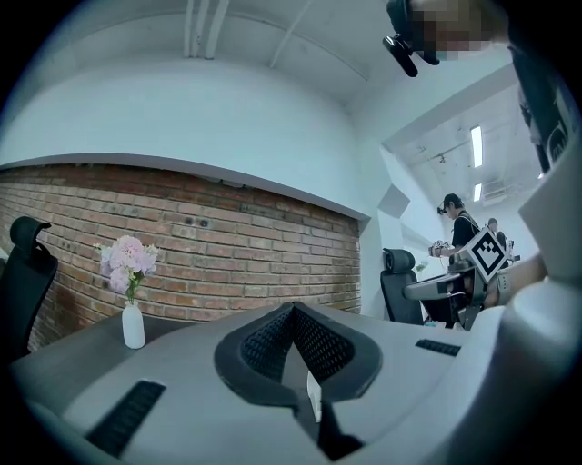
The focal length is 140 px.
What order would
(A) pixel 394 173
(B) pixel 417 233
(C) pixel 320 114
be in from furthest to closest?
1. (B) pixel 417 233
2. (C) pixel 320 114
3. (A) pixel 394 173

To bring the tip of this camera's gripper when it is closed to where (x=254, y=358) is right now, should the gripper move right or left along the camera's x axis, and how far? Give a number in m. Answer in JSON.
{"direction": "left", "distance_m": 0.028}

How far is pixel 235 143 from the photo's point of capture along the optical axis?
59.1 centimetres

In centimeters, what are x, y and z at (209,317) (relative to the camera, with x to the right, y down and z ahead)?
(-35.6, 37.5, 49.8)

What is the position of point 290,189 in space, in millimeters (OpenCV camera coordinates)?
(2, -228, 696)

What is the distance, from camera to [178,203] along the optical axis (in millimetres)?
541

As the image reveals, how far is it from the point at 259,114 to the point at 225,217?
698 mm

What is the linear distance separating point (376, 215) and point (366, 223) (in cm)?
9.8

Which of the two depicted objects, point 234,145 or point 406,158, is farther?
point 406,158

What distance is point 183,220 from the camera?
1.771 ft

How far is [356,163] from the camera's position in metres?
1.072

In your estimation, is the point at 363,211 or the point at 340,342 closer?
the point at 340,342

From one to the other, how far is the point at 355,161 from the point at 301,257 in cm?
98.2

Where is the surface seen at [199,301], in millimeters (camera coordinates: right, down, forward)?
(-395, 303, 497)

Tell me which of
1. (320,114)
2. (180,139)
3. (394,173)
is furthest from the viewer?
(320,114)

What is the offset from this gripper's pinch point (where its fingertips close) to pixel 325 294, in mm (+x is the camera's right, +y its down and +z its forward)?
(207, 329, 678)

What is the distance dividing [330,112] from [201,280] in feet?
6.006

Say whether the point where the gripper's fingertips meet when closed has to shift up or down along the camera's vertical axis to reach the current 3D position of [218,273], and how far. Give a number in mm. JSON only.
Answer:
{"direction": "down", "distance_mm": 132}

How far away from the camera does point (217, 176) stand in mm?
593

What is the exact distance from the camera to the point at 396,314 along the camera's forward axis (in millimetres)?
573

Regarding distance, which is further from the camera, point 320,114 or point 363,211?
point 320,114

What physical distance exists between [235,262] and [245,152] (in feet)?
1.791

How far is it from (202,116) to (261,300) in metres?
1.025

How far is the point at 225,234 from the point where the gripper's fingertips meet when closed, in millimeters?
599

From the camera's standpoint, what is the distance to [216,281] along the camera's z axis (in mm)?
552

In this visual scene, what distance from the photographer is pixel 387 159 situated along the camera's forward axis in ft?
3.101

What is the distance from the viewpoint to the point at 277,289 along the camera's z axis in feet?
2.195
